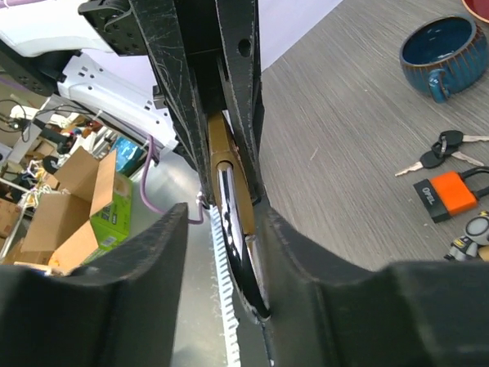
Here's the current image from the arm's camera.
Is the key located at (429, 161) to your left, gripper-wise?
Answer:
nope
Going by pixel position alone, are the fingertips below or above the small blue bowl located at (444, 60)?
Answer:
below
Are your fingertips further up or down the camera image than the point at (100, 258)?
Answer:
up
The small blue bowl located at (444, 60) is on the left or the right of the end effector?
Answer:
right
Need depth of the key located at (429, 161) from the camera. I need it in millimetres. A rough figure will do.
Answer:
363
